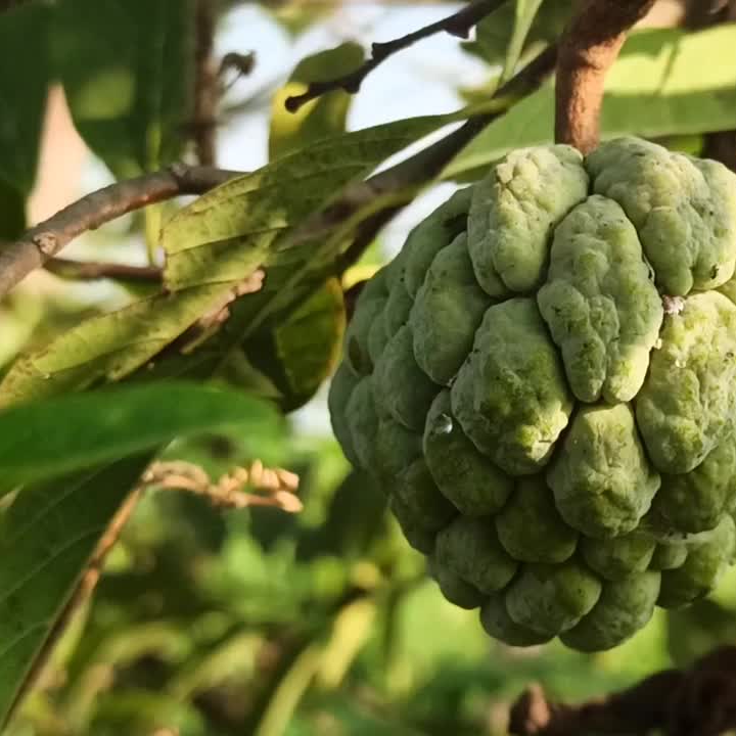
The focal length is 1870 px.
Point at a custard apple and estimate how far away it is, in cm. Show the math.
Position in the image: (577, 389)
Opposite edges: (514, 644), (636, 142)
Size in pixels = √((636 - 514)² + (644 - 142)²) = 517 px
True size ≈ 8.1 cm
Depth = focal length × true size / size in pixels = 1870 × 8.1 / 517 = 29.3 cm
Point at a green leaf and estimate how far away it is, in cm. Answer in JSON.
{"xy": [211, 257], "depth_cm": 31.9}
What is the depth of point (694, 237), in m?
0.29
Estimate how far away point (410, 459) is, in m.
0.30
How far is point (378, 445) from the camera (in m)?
0.30
